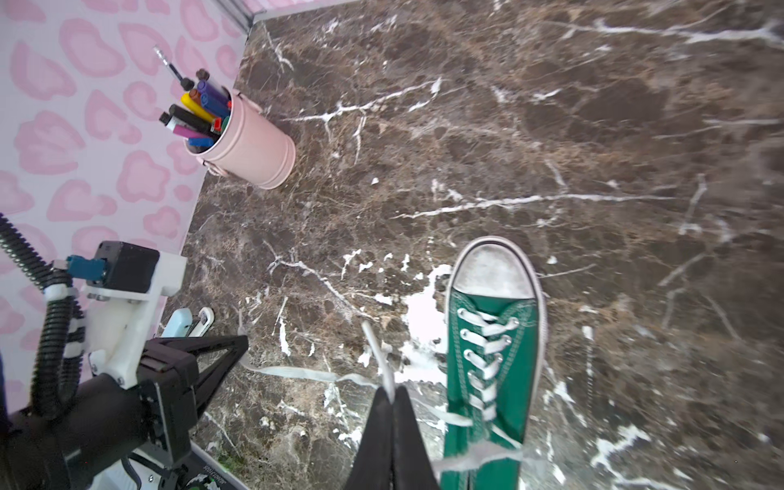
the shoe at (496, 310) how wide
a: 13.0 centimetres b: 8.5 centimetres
b
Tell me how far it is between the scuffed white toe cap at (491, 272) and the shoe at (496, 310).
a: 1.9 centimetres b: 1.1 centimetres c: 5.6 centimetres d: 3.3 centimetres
d
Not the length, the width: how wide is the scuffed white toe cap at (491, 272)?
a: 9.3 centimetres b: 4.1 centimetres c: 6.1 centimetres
c
